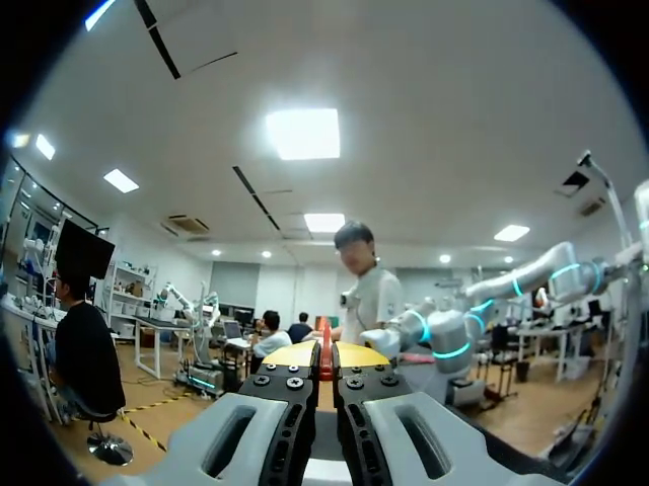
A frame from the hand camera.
[INFO] distance from camera to the spot at (234, 260) (meters): 5.2
[INFO] the spot at (325, 256) depth (meters): 4.9
[INFO] lens-to-spot at (242, 191) distance (meters): 2.6
[INFO] distance from camera to the spot at (349, 196) (meters): 2.7
